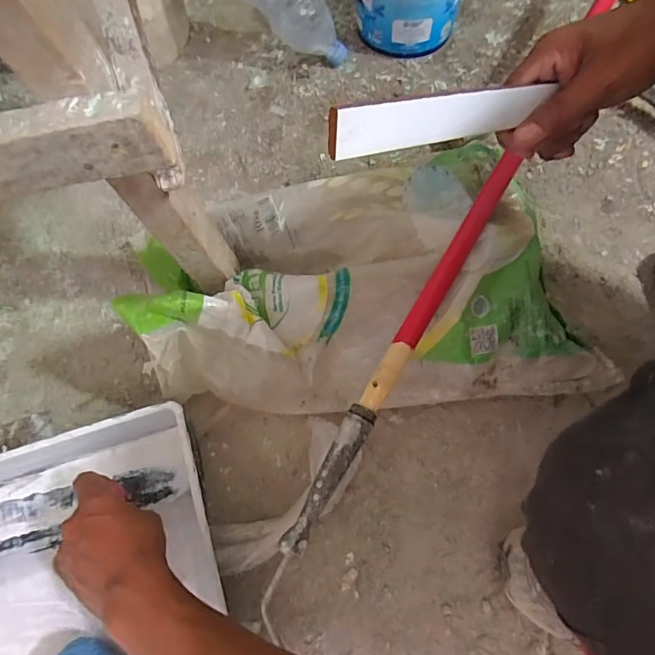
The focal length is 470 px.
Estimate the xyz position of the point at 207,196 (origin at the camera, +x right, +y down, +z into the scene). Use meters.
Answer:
(-0.178, -0.193, 0.702)

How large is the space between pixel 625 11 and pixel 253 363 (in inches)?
16.69

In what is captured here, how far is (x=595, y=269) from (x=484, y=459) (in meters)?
0.306

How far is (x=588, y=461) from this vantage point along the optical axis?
0.529 feet

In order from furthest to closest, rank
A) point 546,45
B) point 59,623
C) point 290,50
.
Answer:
point 290,50
point 59,623
point 546,45

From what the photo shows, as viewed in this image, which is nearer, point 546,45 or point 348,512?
point 546,45

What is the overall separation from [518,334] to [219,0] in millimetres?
848

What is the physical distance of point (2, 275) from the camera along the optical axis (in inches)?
25.93

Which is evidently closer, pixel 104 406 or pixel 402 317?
pixel 402 317

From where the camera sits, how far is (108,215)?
702mm

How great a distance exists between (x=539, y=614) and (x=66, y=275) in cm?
68.8

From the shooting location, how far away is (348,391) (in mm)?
547

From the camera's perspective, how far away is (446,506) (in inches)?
20.11

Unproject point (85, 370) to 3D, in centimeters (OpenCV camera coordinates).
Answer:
(-30.2, 5.3, 59.1)

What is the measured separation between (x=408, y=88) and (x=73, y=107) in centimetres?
58.6

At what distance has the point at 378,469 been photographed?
528 millimetres

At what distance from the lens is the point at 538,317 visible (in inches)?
19.78

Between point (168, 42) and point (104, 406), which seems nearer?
point (104, 406)

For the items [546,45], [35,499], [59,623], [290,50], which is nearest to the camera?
[546,45]

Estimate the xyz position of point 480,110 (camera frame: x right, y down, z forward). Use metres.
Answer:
(0.101, -0.144, 0.315)

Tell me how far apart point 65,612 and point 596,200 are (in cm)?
81.4

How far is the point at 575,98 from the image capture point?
12.81 inches

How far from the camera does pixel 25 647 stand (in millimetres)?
456
